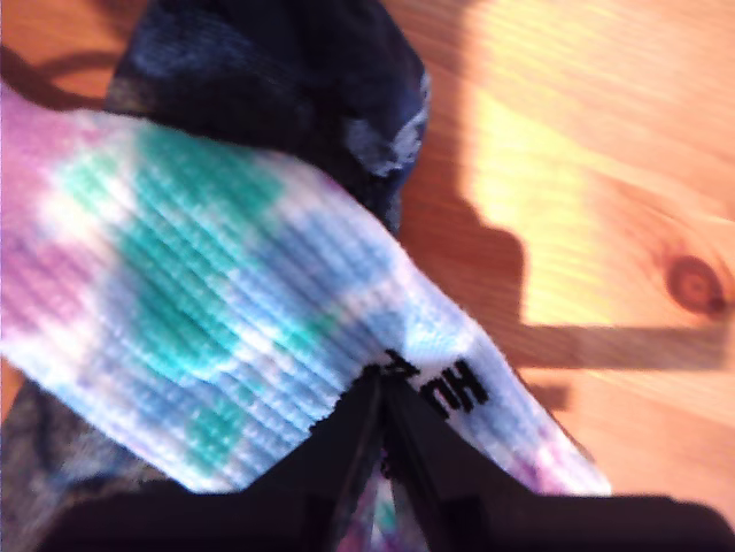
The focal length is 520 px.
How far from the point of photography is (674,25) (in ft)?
0.37

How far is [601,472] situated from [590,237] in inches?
2.52

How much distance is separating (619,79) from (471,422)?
8.2 centimetres

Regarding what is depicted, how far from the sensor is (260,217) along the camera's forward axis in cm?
10.6

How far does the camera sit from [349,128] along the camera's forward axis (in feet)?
0.37

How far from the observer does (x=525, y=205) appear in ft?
0.40

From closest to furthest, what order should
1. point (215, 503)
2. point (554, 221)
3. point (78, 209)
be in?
1. point (215, 503)
2. point (78, 209)
3. point (554, 221)

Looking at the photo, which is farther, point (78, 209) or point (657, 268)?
point (657, 268)

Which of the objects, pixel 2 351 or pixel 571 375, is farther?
pixel 571 375

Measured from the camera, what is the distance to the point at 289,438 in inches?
4.57

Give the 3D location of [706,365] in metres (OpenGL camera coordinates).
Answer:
(0.083, -0.022, -0.131)

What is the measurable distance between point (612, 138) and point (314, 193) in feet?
0.22

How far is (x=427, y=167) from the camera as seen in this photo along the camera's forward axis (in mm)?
120

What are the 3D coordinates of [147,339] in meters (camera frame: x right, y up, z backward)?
(-0.046, -0.013, -0.107)

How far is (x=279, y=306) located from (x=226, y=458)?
3.5cm

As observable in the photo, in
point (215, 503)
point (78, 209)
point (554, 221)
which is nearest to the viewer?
point (215, 503)

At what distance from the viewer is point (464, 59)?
4.51 inches

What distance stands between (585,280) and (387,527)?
0.242ft

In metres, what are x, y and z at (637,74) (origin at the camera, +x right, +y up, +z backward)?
(0.058, 0.044, -0.115)

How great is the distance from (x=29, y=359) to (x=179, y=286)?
0.03 m

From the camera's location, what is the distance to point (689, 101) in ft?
0.38

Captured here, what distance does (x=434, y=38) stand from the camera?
11.3 cm
